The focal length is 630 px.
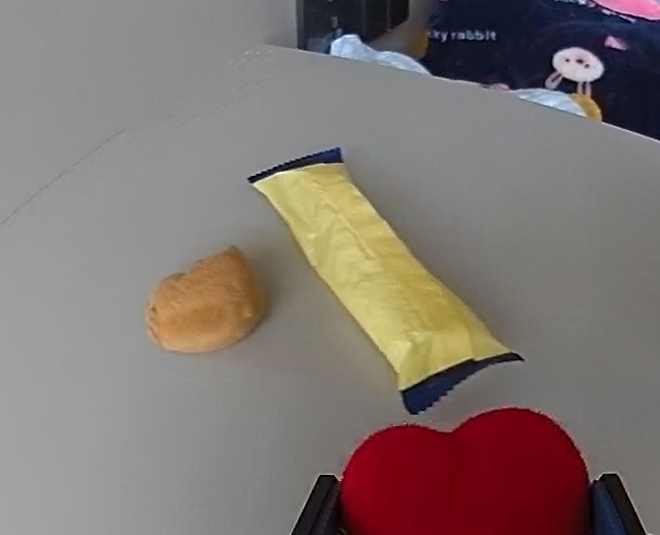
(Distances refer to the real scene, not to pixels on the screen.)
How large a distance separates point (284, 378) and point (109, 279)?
4.16 inches

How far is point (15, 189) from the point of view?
1.069ft

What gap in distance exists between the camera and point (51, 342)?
0.253 metres

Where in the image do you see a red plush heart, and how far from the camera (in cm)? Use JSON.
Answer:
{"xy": [470, 521], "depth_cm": 9.7}

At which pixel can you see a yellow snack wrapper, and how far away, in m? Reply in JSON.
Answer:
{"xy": [378, 277], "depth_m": 0.233}

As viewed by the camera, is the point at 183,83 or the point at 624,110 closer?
the point at 183,83

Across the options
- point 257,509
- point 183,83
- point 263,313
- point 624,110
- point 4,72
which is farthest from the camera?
point 624,110

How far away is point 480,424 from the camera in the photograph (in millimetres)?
110

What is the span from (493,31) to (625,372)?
16.48 inches

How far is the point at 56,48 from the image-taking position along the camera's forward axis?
31.6cm

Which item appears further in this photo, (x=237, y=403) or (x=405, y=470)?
(x=237, y=403)

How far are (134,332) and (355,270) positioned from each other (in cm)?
9.5

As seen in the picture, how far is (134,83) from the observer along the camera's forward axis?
37.8 centimetres

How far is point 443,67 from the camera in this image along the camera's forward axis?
1.930 feet

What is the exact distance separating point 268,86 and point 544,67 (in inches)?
10.14

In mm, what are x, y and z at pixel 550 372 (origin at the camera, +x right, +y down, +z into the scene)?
(81, 38, 219)

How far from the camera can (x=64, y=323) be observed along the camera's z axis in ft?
0.853

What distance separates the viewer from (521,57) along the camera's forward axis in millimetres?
528

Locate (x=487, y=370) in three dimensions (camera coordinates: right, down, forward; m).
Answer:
(0.057, 0.037, 0.221)
